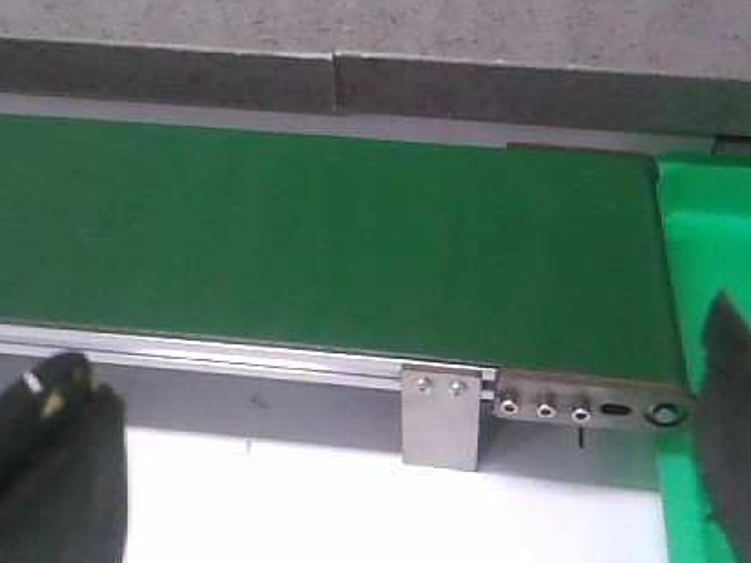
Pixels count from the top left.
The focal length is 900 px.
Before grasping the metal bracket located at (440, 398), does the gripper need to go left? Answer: No
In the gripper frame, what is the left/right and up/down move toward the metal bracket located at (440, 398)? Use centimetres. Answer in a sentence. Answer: The alignment correction needed for the metal bracket located at (440, 398) in the gripper's frame is 1.9 cm right and 15.6 cm down.
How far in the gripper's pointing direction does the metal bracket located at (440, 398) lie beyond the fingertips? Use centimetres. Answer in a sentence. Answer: Along the tool axis, the metal bracket located at (440, 398) sits beyond the tool tip by 22.3 cm.
